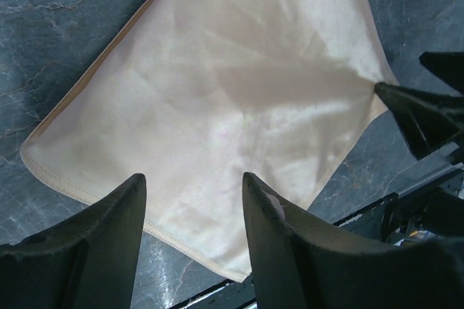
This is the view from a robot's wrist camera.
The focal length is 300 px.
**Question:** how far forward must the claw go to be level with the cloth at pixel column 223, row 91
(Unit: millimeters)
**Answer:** Around 87 mm.

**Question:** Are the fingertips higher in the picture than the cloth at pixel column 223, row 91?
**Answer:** No.

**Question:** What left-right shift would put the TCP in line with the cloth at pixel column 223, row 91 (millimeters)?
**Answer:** Right: 22 mm.

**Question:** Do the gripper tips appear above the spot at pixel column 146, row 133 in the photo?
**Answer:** No.

